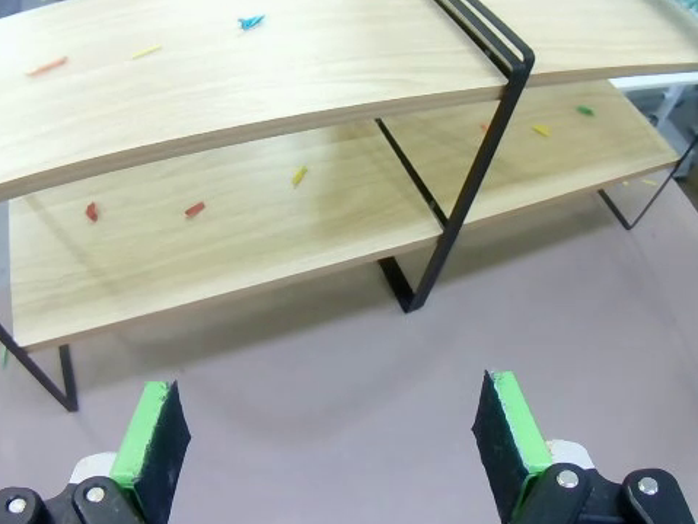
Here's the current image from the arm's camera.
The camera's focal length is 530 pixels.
Along the optical axis, the point at (x=248, y=182) is offset behind the point at (x=16, y=88) by twenty centimetres.
Out of the point at (x=22, y=306) and the point at (x=53, y=191), the one further from the camera is the point at (x=53, y=191).
Comparing the point at (x=356, y=387) and the point at (x=330, y=518), the more distant object is the point at (x=356, y=387).
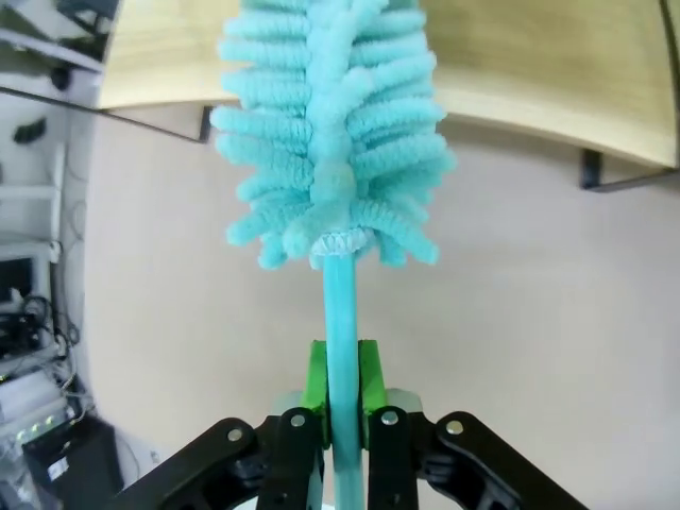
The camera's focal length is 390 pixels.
Along the optical axis, the point at (x=542, y=199) is offset behind the point at (x=567, y=24) by eighteen centimetres.
Out of the point at (x=277, y=94) and the point at (x=152, y=313), the one further from the camera is the point at (x=152, y=313).
Comparing the point at (x=98, y=481) and the point at (x=396, y=290), the more distant object is the point at (x=98, y=481).
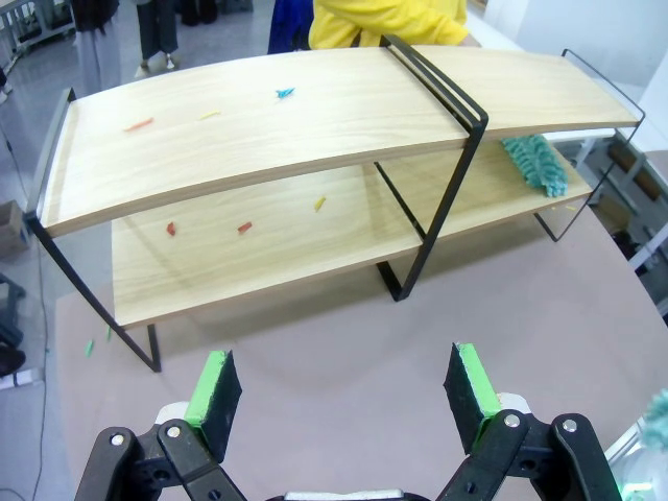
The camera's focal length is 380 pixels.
Along the optical axis, the point at (x=248, y=481) is offset behind the point at (x=281, y=121) by ten centimetres.
Out of the point at (x=578, y=326) and the point at (x=47, y=405), the one further from the camera is the point at (x=47, y=405).
Comparing the point at (x=134, y=55) and the point at (x=289, y=101), the more distant object is the point at (x=134, y=55).
